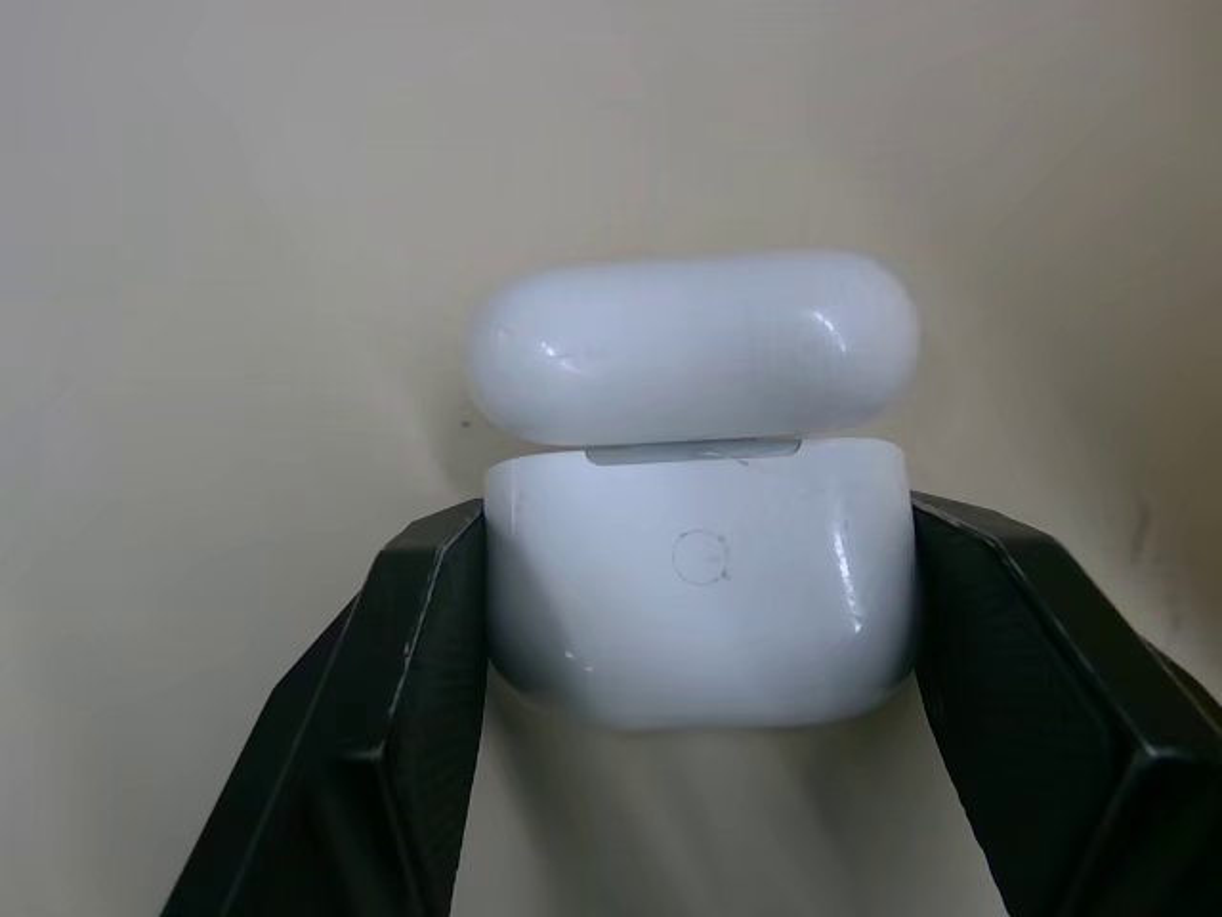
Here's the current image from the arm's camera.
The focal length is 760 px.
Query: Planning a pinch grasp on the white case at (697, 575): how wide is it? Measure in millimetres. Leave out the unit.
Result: 48
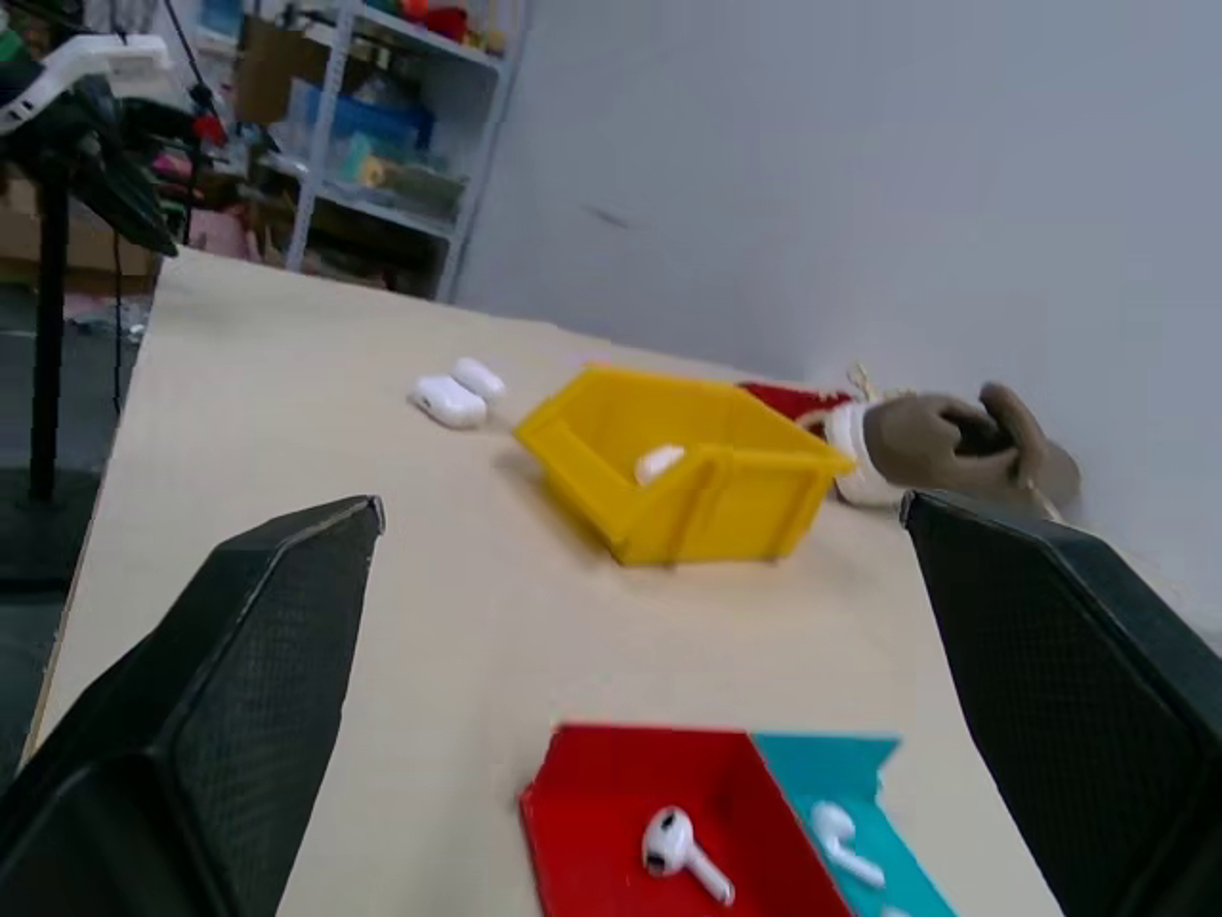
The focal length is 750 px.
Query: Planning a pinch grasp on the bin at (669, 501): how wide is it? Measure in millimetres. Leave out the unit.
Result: 189
